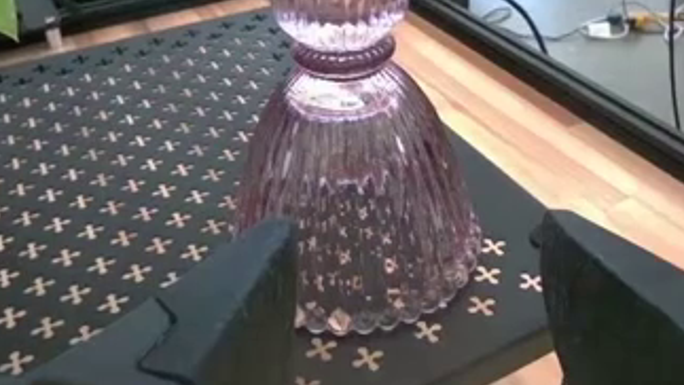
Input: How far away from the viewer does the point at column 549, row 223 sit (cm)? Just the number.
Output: 10.5
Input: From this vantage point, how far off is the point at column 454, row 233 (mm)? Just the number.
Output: 165
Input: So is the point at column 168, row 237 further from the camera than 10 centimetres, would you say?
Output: yes
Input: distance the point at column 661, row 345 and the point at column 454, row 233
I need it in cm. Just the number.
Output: 9.2
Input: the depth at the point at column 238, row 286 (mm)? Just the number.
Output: 78
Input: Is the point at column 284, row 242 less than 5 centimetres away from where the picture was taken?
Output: no
